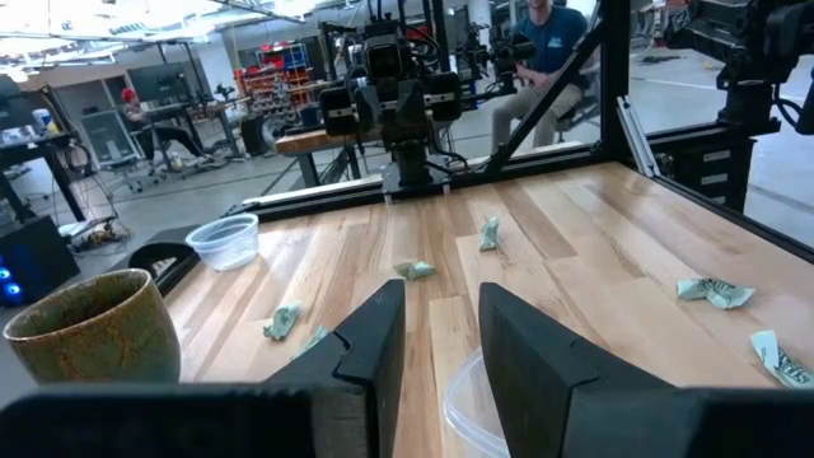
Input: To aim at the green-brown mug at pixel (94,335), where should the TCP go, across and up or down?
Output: Left 237mm, then down 114mm.
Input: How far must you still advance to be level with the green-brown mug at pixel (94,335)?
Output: Roughly 152mm.
